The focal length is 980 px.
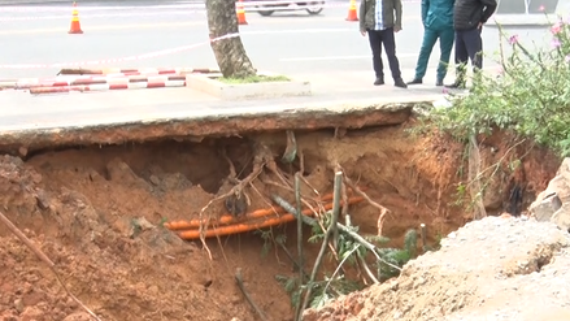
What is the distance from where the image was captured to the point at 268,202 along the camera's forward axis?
10.1 metres

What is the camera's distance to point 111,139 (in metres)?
9.30

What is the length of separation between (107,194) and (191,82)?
10.1ft

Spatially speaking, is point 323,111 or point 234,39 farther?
point 234,39

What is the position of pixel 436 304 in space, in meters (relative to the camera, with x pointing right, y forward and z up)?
(0.95, 6.27, -0.91)

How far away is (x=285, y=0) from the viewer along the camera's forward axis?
21.5 meters

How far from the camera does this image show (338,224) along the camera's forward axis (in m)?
9.03

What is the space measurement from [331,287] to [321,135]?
5.85 ft

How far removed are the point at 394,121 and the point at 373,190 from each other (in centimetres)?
75

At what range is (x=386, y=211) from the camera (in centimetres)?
968

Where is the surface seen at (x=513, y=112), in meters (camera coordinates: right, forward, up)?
(2.02, 8.84, 0.43)

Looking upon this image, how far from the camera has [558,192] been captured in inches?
281

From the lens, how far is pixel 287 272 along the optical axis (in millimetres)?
10122

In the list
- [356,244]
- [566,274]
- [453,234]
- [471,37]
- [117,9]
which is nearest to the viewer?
[566,274]

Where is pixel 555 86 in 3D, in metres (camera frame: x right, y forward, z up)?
(2.29, 8.52, 0.63)

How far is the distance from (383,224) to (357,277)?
2.70 feet

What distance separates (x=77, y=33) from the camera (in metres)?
18.3

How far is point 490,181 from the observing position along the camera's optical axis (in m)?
8.69

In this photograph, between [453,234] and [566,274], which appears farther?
[453,234]

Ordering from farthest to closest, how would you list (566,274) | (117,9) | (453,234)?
(117,9) > (453,234) > (566,274)

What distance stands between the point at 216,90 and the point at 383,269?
343cm

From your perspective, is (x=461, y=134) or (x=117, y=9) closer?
(x=461, y=134)

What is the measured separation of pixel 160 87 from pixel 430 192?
13.3ft
